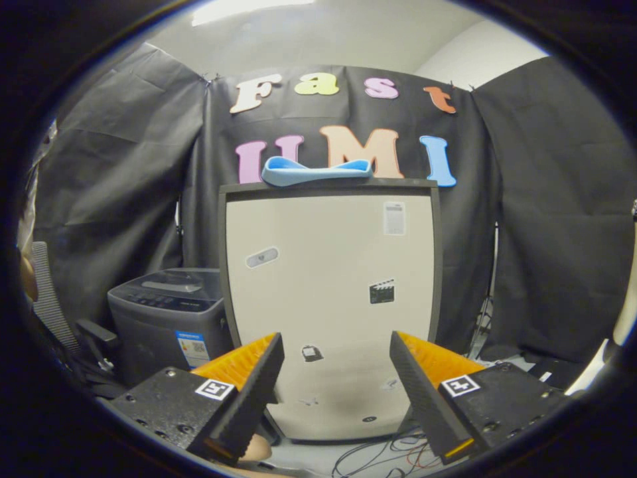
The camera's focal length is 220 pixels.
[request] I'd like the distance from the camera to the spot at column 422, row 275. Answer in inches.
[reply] 12
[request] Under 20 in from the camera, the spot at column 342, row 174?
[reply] Yep
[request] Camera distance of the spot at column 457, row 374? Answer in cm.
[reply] 7
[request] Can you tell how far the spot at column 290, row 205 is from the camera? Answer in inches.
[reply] 13
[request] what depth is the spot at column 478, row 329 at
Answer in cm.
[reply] 77
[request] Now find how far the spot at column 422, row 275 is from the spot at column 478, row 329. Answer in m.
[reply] 0.89
